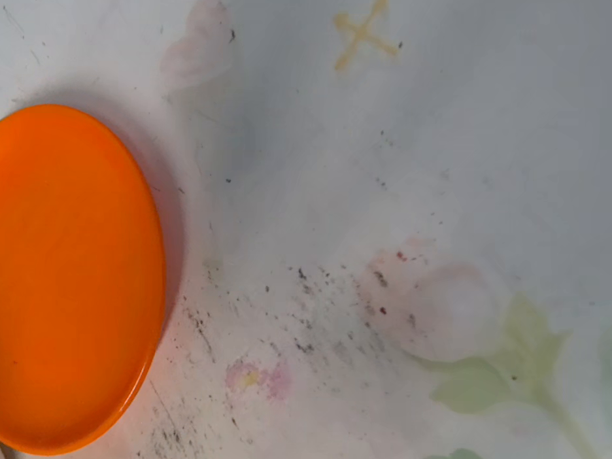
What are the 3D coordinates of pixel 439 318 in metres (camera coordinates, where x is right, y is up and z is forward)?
(0.042, -0.028, 0.154)

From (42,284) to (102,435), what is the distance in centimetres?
7.4

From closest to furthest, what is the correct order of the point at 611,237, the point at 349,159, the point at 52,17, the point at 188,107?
the point at 611,237 → the point at 349,159 → the point at 188,107 → the point at 52,17

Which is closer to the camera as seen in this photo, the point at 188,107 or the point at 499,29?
the point at 499,29

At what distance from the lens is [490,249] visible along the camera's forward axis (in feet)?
0.501

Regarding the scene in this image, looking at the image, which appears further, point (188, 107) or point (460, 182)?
point (188, 107)

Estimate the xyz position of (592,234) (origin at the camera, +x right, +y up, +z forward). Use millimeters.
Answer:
(78, -3, 146)

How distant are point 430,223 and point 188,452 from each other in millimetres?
125

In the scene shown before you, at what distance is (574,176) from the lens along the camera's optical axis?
0.150 m

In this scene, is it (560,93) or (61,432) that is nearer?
(560,93)

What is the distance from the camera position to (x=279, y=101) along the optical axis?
0.586 feet

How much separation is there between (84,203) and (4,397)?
0.334 ft

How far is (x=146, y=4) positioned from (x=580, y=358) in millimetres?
207

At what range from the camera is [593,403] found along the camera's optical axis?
0.462ft

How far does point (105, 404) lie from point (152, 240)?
0.073 m

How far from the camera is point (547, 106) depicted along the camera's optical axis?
15.4cm

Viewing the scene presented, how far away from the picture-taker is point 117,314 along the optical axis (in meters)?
0.182

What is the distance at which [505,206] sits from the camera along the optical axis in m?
0.153

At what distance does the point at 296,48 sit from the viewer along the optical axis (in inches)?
7.06

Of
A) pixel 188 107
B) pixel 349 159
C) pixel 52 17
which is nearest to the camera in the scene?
pixel 349 159

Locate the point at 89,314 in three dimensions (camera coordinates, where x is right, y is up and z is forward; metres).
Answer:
(-0.099, -0.036, 0.185)

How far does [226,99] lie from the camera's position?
7.29 inches

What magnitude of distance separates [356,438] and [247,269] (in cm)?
7.0
